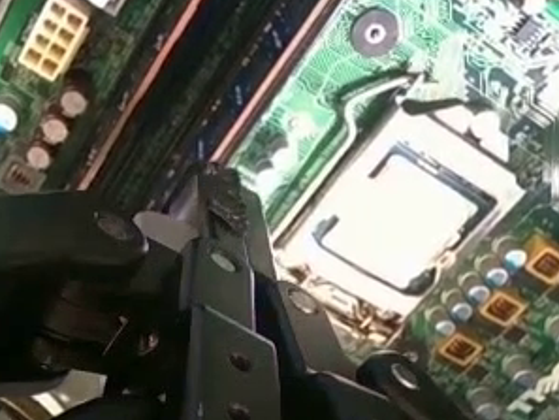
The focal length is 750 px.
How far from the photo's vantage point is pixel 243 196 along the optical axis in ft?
0.507

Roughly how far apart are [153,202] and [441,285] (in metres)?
0.089

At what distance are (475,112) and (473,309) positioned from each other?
6.3 centimetres

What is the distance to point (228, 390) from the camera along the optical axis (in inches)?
3.33

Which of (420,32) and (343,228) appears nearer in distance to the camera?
(420,32)

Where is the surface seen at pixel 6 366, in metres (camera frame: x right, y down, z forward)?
(-0.038, 0.022, 0.099)

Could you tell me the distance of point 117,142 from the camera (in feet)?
0.603

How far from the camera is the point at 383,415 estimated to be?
97 mm

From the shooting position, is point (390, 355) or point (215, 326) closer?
point (215, 326)

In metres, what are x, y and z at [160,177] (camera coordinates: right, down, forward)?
(-0.031, -0.008, 0.194)

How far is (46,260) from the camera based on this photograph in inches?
3.73

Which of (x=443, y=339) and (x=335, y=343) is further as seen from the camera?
(x=443, y=339)

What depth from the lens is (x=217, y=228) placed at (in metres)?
0.135

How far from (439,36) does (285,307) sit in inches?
3.86

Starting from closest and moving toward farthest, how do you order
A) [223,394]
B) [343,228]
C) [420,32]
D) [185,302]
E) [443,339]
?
[223,394] → [185,302] → [420,32] → [343,228] → [443,339]

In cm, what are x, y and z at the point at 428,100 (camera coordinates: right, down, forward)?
(3.8, -2.8, 19.9)

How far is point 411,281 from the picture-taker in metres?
0.223

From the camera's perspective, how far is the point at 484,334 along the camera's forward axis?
0.238 metres

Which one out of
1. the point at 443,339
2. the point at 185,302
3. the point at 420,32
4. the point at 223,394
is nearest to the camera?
the point at 223,394

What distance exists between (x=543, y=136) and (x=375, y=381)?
118mm

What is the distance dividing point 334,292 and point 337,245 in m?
0.017

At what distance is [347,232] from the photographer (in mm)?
213

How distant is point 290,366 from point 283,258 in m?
0.110
